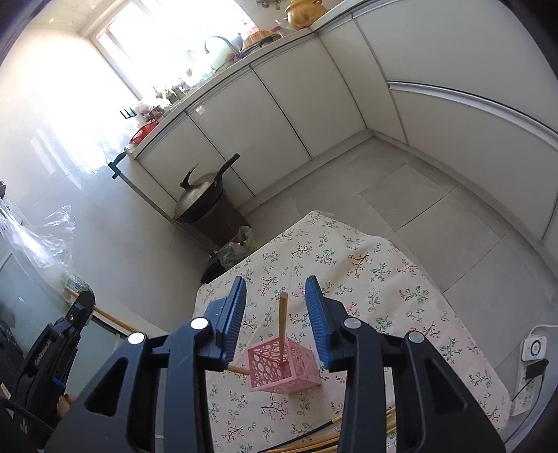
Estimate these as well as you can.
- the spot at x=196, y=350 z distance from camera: 65 mm.
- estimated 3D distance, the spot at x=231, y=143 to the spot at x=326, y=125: 535 mm.
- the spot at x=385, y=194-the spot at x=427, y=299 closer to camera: The spot at x=427, y=299.
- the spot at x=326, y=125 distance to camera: 1078 mm.
